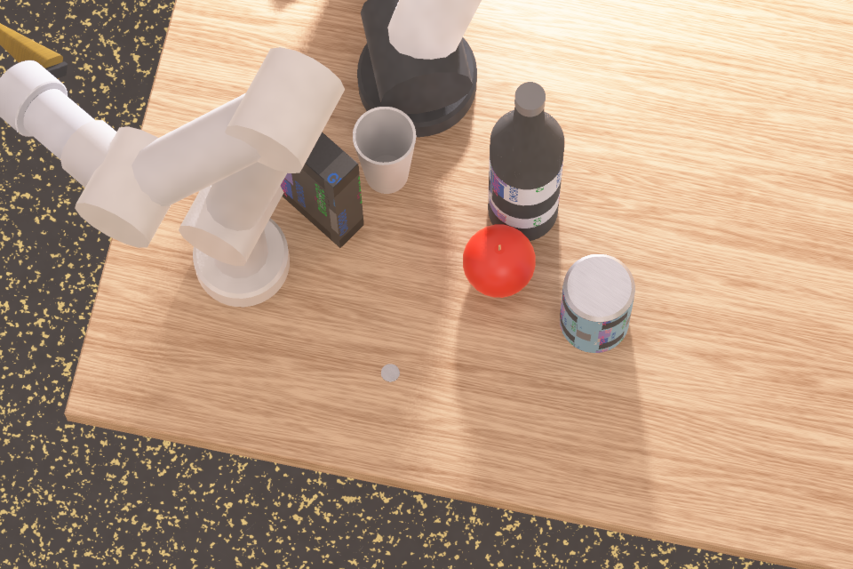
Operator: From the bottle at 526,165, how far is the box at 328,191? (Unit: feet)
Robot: ~0.7 feet
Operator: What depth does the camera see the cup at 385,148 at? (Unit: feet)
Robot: It's about 9.4 feet away.
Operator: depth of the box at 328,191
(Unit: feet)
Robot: 8.9 feet, roughly.
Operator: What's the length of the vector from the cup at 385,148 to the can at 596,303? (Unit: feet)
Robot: Best guess: 1.0 feet.
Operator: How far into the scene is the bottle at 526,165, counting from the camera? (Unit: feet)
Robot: Approximately 8.8 feet.
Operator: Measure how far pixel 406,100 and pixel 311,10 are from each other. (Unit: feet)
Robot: About 0.7 feet apart.
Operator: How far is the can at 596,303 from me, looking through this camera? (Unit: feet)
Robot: Its depth is about 8.9 feet.
